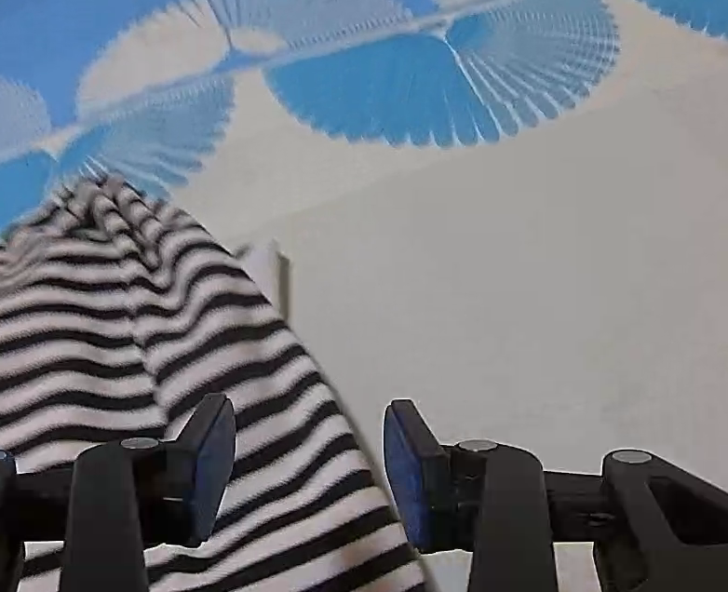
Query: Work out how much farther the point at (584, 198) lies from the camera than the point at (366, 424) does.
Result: 66 millimeters.
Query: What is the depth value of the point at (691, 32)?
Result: 458 millimeters.
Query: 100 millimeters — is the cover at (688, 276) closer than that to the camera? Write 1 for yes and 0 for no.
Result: 0
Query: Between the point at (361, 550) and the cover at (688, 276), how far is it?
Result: 214 millimeters.
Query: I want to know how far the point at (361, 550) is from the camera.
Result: 230 millimeters.
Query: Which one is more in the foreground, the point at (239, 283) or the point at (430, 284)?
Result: The point at (239, 283).
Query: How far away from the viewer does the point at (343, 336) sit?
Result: 337 millimeters.
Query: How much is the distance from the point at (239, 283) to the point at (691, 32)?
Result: 395 millimeters.
